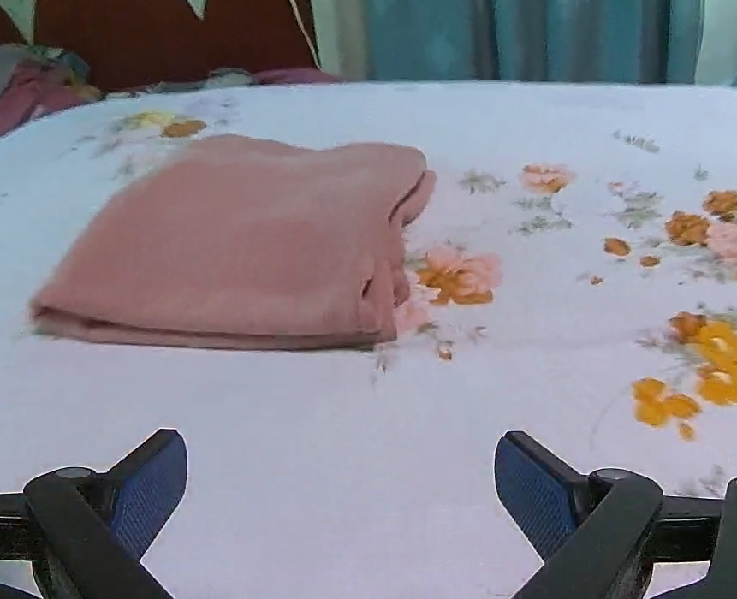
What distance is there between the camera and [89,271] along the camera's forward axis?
0.410 m

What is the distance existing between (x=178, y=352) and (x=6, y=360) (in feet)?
0.438

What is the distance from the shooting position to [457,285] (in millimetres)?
431

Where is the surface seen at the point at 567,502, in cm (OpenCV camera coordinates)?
(3.2, 3.2, 9.4)

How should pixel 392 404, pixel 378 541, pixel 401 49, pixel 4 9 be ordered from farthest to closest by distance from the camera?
pixel 4 9
pixel 401 49
pixel 392 404
pixel 378 541

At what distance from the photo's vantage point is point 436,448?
314 millimetres

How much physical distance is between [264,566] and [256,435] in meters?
0.083

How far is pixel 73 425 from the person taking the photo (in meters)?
0.344

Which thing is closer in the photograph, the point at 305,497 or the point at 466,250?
the point at 305,497

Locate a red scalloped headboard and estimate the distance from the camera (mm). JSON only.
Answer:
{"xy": [172, 12], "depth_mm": 1664}

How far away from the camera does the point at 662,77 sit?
1.406 metres

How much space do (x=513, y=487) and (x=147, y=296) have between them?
333 millimetres

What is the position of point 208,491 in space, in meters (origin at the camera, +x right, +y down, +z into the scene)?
(-0.079, 0.096, 0.300)

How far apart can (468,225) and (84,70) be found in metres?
1.693

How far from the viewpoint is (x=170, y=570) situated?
263 millimetres

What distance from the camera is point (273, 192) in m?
0.484

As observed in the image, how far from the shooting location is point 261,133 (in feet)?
2.328

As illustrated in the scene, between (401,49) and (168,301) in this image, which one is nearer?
(168,301)
